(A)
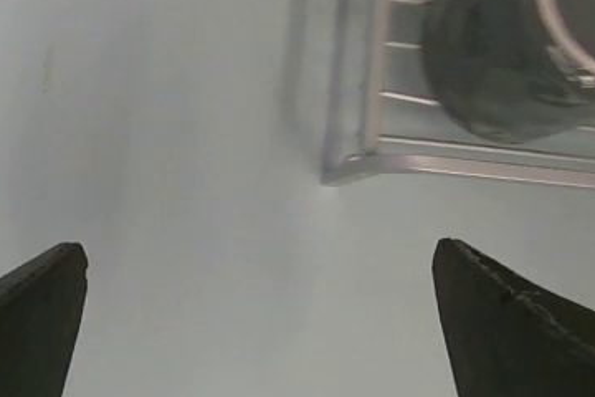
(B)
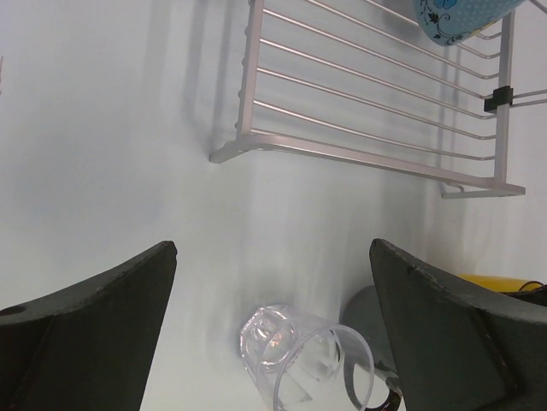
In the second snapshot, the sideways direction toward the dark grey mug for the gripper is right.
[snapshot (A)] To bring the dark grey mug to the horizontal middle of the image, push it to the left.
